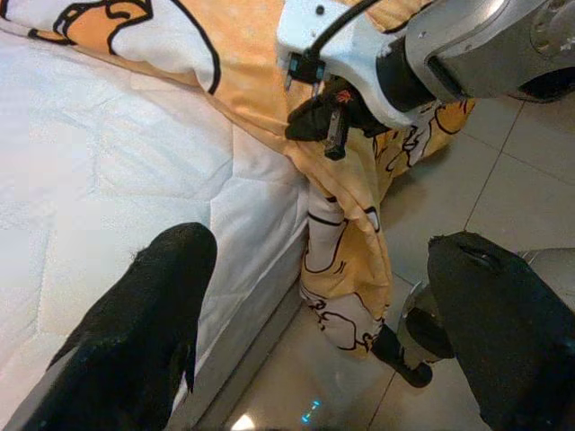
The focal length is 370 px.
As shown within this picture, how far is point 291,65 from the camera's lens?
8.75 inches

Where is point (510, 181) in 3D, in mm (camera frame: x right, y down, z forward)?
(640, -94, 1048)

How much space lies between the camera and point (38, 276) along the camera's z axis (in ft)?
0.846

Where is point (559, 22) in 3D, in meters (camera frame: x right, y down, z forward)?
(0.121, -0.086, 0.163)

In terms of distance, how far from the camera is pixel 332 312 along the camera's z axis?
2.005ft

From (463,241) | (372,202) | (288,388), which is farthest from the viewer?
(288,388)

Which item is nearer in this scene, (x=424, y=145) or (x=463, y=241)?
(x=463, y=241)

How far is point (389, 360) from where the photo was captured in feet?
2.581

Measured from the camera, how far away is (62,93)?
0.332m

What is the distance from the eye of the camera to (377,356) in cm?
79.7

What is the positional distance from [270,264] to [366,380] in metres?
0.543

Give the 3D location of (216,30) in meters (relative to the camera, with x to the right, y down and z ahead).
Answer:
(-0.066, -0.164, 0.324)

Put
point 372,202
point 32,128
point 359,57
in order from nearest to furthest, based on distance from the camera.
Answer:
point 359,57, point 32,128, point 372,202

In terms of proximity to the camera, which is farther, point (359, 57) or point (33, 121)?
point (33, 121)

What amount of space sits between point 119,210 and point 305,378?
644 mm

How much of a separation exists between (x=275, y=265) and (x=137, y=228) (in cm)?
16.4

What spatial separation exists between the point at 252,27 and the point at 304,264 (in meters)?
0.302

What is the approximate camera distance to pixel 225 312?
0.341 metres

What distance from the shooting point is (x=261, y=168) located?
13.84 inches

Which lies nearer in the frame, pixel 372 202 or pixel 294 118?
pixel 294 118

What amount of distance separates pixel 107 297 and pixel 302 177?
0.328 m

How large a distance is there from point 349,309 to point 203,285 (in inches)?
20.22

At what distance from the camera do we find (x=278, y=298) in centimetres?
52.8
